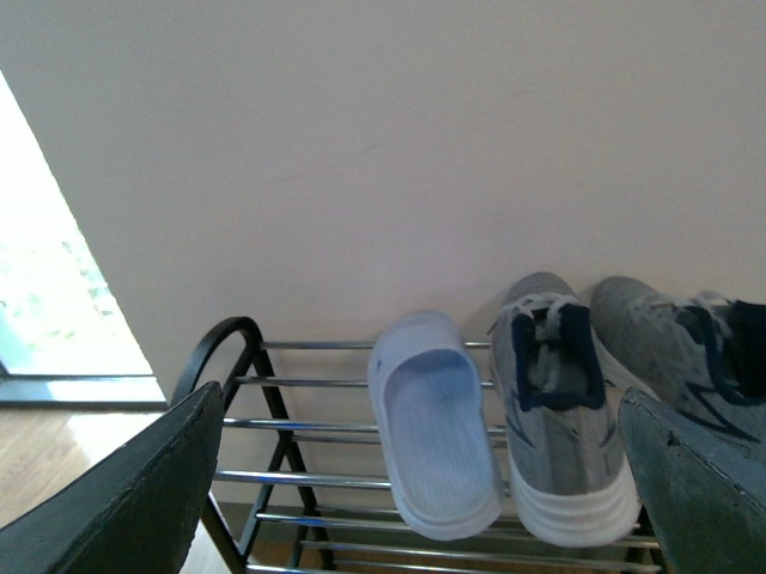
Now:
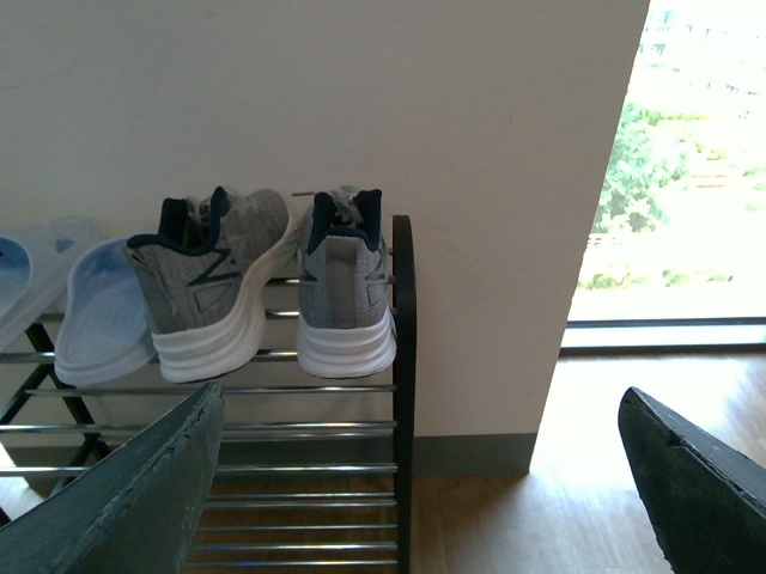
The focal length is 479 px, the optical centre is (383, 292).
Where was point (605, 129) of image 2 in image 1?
out of view
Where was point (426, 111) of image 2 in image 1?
[552, 201]
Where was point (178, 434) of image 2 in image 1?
on the gripper
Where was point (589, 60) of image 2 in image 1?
out of view
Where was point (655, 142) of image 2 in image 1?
out of view
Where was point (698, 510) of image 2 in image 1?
on the gripper
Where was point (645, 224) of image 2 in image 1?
out of view
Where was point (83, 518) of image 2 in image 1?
on the gripper
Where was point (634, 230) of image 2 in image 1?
out of view
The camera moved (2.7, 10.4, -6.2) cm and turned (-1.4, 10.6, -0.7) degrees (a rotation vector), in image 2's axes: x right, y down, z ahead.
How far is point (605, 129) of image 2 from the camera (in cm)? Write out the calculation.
Match in image 1: out of view, so can't triangulate
Depth ≈ 53.7 cm
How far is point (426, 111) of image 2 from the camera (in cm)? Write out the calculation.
Match in image 1: (552, 201)
Lens distortion: small
Without the rotation = (552, 201) rotated by (1.4, -10.6, 0.7) degrees = (459, 195)
Parallax in y = 195 - 111 = 84 px
Pixels from centre = 195 - 292 = -97 px
Depth = (focal length * move down - pixels from centre * move ahead) / parallax = (479 * 10.4 - (-97) * (-6.2)) / 84 = (4981.6 - 601.4) / 84 = 4380.2 / 84 = 52.1 cm
